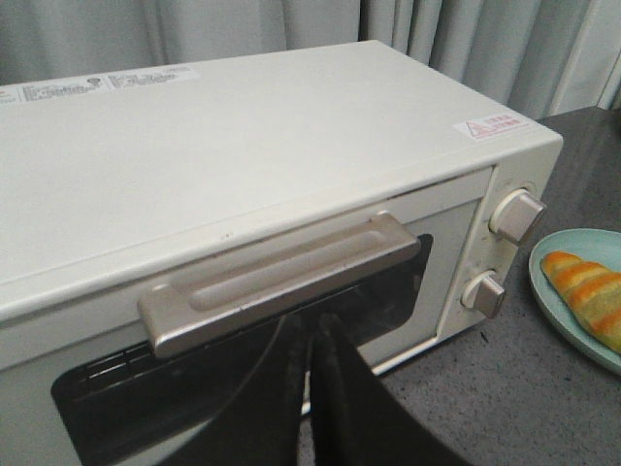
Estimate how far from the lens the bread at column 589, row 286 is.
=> 44.6 cm
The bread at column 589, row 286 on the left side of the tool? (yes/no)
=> no
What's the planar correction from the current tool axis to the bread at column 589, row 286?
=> right by 26.1 cm, then down by 14.7 cm
